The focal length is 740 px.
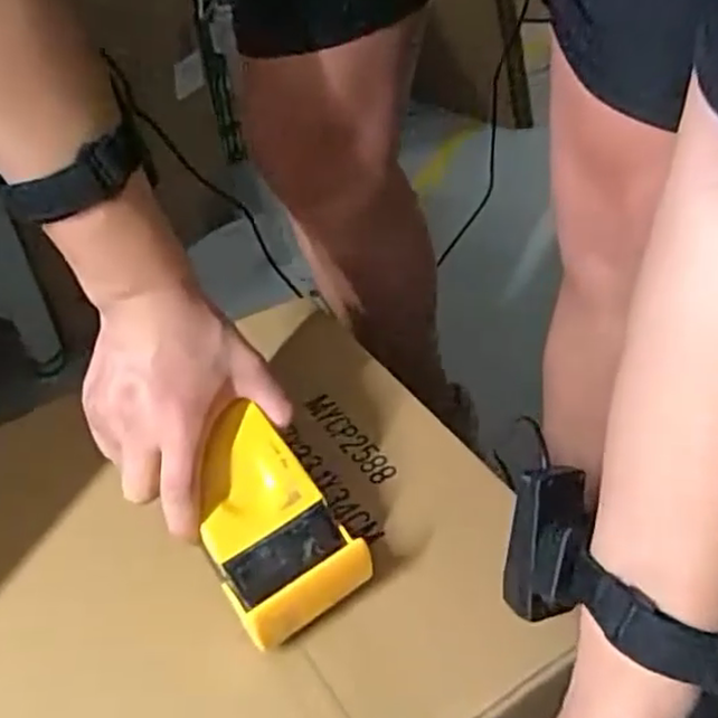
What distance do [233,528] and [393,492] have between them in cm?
12.6

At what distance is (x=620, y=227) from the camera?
0.444 m

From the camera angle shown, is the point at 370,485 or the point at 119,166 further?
the point at 370,485

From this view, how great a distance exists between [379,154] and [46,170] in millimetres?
280

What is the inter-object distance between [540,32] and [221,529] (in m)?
0.568

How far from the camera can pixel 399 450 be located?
516mm

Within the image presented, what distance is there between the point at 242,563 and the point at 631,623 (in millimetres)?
201

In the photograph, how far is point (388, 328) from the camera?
72.2 centimetres

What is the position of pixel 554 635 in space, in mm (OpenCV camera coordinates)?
(107, 152, 408)

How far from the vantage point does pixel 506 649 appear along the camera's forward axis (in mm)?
410

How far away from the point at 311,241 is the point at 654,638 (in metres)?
0.432

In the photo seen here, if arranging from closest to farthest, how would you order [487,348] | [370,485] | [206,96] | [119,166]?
[119,166], [370,485], [487,348], [206,96]

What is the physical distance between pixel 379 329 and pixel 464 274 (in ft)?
0.759

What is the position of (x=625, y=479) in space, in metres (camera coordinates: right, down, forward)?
(0.113, 0.051, 0.316)

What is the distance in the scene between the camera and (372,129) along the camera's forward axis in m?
0.554

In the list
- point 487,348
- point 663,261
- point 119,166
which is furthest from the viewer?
point 487,348

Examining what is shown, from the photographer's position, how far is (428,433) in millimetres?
525

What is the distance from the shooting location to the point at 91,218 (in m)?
0.382

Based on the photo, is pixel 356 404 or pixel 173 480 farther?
pixel 356 404

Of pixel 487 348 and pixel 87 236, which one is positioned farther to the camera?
pixel 487 348

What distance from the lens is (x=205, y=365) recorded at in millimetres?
416

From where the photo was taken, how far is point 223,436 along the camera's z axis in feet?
1.388

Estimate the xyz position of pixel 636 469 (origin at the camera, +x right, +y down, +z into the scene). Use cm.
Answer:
(11.6, 4.6, 31.1)
